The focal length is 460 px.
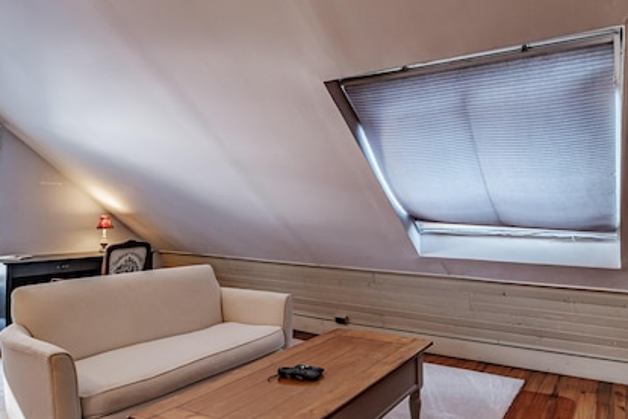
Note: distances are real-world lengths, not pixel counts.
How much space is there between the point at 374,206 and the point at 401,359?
4.21 feet

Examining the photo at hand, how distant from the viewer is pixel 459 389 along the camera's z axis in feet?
9.49

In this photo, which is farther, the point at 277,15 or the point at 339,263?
the point at 339,263

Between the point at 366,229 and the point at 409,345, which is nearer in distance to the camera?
the point at 409,345

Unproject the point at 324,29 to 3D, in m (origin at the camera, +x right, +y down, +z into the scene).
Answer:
(0.06, -0.84, 2.17)

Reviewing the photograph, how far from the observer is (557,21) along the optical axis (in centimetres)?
171

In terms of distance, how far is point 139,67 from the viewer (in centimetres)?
298

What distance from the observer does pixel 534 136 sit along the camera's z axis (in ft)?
7.46

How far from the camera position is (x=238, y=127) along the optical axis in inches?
121

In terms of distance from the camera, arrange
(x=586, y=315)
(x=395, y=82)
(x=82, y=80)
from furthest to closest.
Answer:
(x=82, y=80), (x=586, y=315), (x=395, y=82)

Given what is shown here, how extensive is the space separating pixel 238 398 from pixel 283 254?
273 centimetres

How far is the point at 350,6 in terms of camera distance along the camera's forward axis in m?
2.01

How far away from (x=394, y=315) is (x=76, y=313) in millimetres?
2363

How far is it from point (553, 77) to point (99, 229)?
16.2ft

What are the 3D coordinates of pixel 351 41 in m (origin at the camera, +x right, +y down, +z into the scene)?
(0.19, -0.78, 2.17)

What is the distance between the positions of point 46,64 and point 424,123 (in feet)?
8.56

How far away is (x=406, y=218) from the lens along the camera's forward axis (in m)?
3.26

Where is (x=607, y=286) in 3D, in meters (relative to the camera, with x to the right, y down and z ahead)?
(1.94, 0.51, 2.75)

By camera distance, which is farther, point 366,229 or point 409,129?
point 366,229

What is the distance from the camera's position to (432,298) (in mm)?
3599

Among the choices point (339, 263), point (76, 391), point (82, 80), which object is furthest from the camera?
point (339, 263)

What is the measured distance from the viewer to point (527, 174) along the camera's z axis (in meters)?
2.48

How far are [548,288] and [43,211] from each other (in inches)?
189
